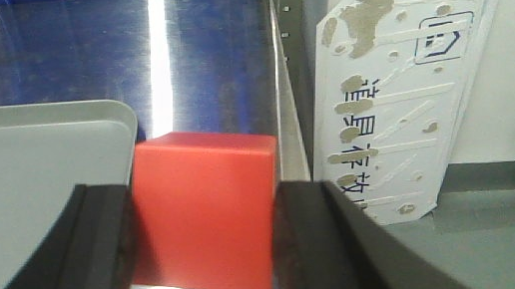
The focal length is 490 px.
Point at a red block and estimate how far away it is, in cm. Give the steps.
Pixel: (201, 184)
Edge pixels: (136, 211), (271, 216)
Span in pixels = sqrt((271 - 136)^2 + (216 - 211)^2) = 135 px
Actual span: about 3.0 cm
Distance from the camera = focal length * actual span / span in pixels = 490 * 3.0 / 135 = 10.9 cm
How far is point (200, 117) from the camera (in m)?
0.419
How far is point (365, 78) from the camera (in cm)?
93.7
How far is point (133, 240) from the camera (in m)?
0.109
